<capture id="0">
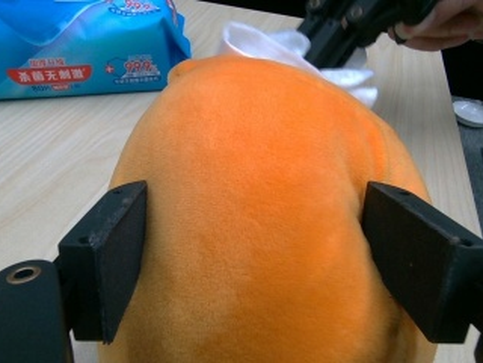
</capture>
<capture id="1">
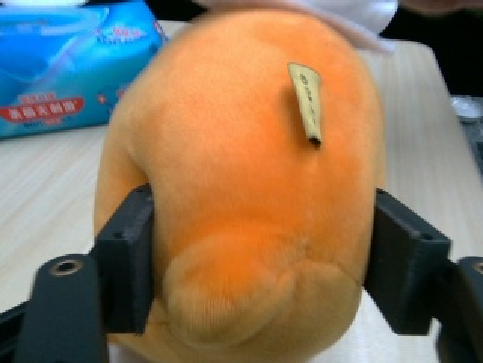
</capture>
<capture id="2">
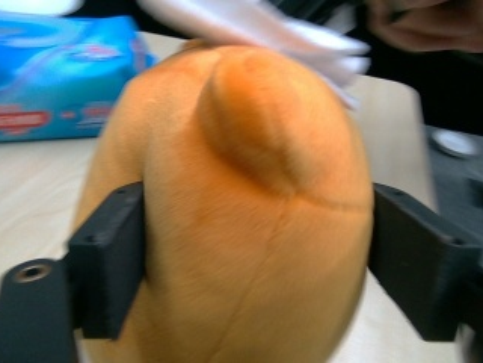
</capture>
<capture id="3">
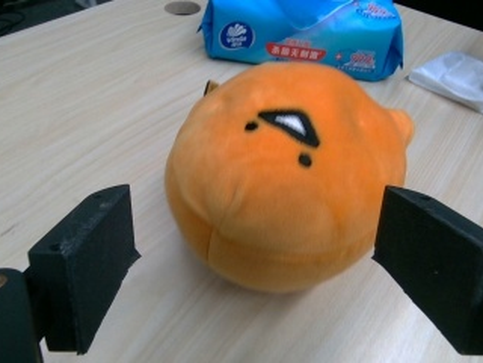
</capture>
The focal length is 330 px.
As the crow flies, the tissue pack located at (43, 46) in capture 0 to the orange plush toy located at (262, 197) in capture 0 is 23.5 centimetres.
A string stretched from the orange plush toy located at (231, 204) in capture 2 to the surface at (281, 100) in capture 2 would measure 2.6 centimetres.
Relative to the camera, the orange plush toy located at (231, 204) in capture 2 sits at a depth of 7.5 centimetres.
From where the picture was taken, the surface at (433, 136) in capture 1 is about 26.3 centimetres away.
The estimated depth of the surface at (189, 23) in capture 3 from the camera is 41.6 centimetres.
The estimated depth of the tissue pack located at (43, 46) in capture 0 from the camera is 23.3 centimetres.
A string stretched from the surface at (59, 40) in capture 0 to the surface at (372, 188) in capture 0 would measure 24.5 centimetres.
